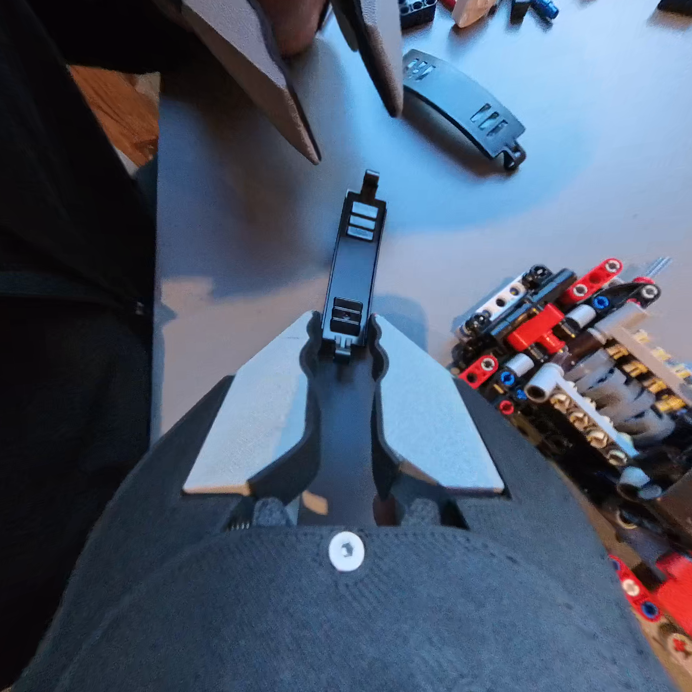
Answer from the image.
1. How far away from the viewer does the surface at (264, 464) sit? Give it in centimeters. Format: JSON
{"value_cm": 6.7}
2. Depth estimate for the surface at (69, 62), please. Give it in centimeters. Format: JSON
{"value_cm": 21.7}
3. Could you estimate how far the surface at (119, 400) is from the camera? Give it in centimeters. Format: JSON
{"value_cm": 16.2}
